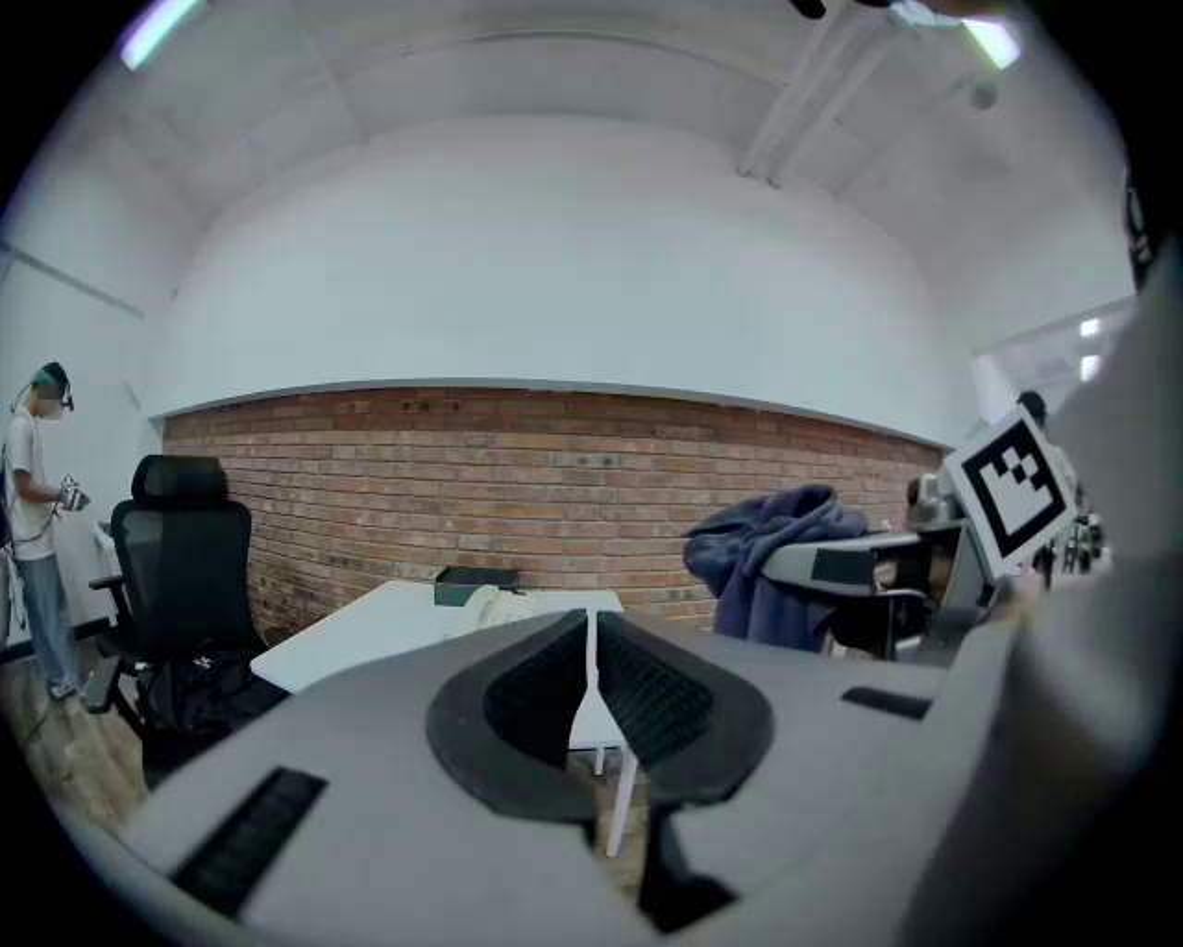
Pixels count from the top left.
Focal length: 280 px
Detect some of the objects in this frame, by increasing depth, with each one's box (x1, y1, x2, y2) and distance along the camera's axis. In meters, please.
- blue jacket: [684, 485, 867, 651], 0.194 m
- dark green box: [434, 566, 519, 607], 0.736 m

